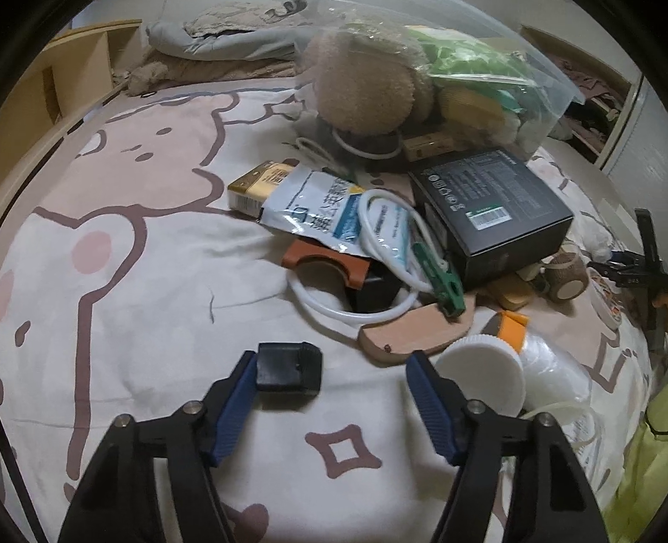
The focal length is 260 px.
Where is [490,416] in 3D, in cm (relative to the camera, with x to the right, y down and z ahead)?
(4.9, 4.4, 6.1)

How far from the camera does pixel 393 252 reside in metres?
0.153

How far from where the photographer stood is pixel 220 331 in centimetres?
13.0

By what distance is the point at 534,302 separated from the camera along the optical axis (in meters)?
0.167

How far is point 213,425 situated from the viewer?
6.3cm

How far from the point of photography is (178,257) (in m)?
0.155

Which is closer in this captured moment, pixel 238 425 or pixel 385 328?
pixel 238 425

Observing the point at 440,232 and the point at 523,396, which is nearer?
the point at 523,396

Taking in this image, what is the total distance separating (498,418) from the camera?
60mm

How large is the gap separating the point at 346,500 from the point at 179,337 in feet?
0.386

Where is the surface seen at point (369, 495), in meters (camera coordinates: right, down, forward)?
(0.016, 0.097, 0.082)

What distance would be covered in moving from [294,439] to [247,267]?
107 mm

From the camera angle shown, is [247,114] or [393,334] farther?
[247,114]

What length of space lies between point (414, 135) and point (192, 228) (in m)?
0.229

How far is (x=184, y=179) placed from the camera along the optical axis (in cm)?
21.4

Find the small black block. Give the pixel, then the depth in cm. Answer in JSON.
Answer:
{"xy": [289, 368], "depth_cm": 10.4}

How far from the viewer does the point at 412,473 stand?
0.293 ft

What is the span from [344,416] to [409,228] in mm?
130
